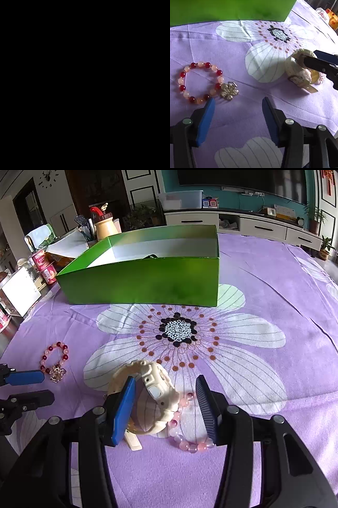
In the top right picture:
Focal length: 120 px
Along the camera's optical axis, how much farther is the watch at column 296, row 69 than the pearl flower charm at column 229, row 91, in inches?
1.5 inches.
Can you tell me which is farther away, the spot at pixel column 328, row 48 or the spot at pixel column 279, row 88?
The spot at pixel column 328, row 48.
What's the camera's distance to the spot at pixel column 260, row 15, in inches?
8.5 inches.
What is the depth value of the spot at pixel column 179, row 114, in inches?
4.3 inches.
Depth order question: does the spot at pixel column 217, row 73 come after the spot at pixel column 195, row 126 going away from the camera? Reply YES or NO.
YES.
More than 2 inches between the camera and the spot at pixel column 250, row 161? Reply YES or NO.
YES.
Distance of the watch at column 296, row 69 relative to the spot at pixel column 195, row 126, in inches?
6.4 inches.
